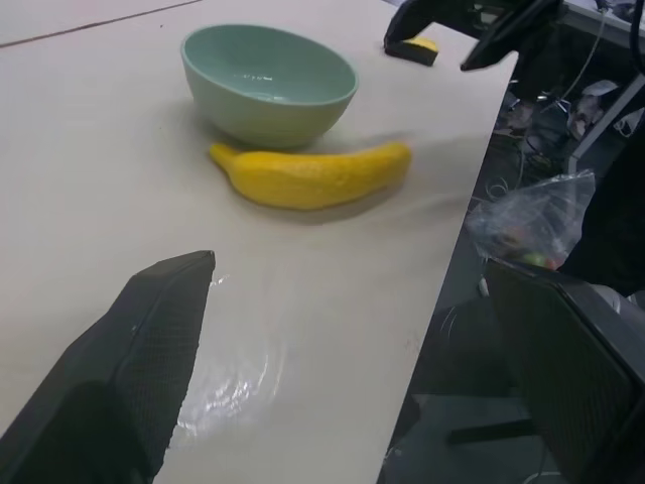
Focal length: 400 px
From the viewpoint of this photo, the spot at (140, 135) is 0.28 m away.
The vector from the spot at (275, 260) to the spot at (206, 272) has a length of 0.14 m.
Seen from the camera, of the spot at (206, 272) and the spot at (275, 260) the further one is the spot at (275, 260).
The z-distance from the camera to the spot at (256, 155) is 0.25 m.
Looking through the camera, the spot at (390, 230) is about 0.28 m away.
